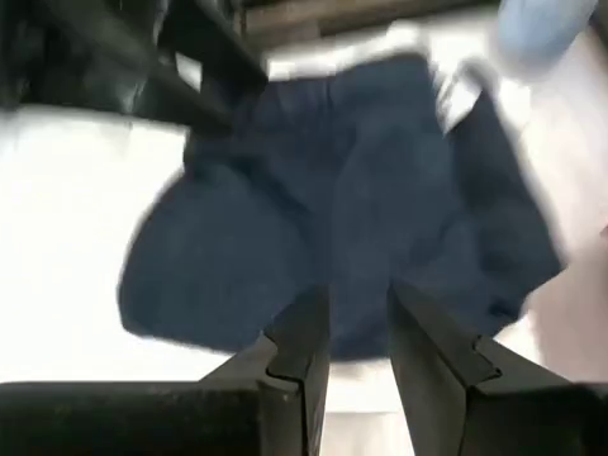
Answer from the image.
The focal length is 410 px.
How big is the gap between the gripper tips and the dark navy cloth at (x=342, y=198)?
approx. 0.113 metres
